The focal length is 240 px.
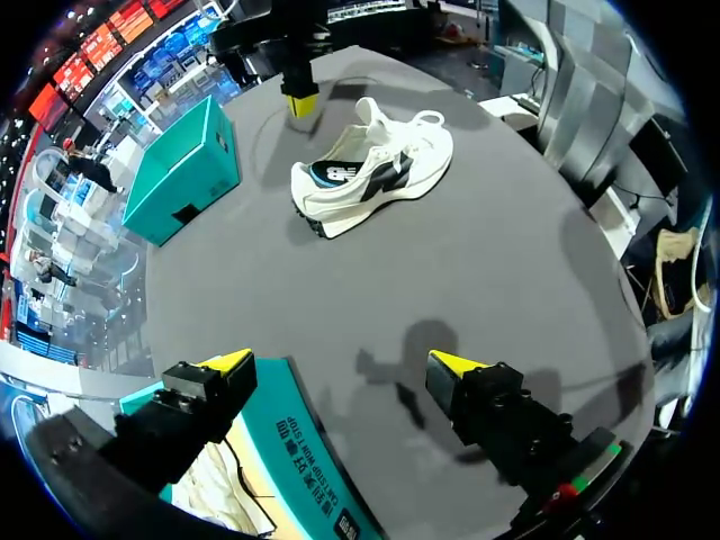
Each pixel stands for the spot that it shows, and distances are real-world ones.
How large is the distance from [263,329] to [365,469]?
0.262 meters

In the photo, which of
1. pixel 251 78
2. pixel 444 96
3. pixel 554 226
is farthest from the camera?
pixel 251 78

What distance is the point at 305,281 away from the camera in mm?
357

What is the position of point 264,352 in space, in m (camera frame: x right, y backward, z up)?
(-0.134, -0.331, -0.127)

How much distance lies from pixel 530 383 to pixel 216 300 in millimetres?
527

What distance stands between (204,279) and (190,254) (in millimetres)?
90

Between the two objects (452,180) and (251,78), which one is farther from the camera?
(251,78)

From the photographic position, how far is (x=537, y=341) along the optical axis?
0.823 feet

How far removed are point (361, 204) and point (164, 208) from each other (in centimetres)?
44.9

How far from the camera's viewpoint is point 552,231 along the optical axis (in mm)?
294

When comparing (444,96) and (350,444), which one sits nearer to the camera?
(350,444)

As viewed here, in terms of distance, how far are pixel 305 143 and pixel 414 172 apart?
0.922ft

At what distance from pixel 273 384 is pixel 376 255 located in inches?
8.88

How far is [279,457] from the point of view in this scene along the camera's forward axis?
0.173 meters

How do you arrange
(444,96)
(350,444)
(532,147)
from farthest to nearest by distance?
1. (444,96)
2. (532,147)
3. (350,444)

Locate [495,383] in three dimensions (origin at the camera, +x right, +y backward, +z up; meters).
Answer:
(0.051, -0.067, -0.041)

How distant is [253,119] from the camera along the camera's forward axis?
587 millimetres

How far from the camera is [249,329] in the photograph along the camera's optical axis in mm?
350

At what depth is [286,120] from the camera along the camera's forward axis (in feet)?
1.754

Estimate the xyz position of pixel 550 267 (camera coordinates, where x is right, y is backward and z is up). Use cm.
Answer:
(31.1, -27.8, 0.3)

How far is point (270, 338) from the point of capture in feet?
1.108

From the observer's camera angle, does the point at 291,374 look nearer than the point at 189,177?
Yes

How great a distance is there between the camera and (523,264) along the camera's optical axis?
292 millimetres
